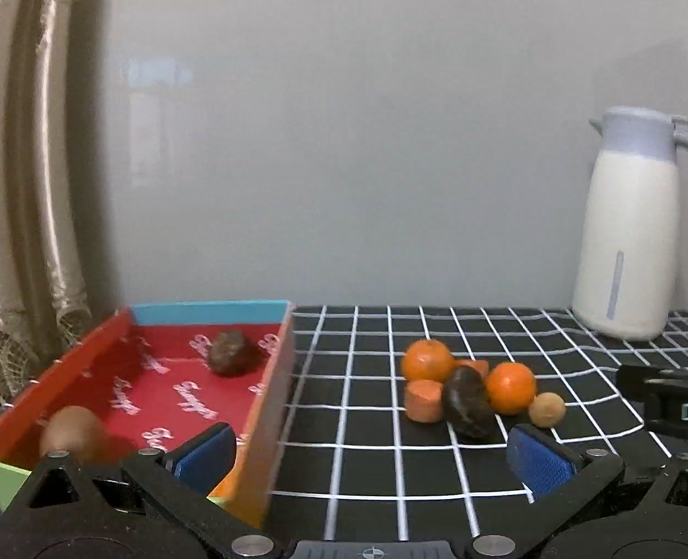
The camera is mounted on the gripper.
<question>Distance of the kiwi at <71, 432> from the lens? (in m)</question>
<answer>0.190 m</answer>
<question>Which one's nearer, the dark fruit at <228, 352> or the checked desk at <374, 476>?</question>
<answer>the checked desk</answer>
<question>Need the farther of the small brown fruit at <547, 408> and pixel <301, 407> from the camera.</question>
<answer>pixel <301, 407></answer>
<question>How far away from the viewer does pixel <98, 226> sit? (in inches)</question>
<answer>22.0 in</answer>
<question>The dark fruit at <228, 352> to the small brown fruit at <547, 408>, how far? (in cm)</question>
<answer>25.2 cm</answer>
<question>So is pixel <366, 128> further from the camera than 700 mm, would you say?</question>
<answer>no</answer>
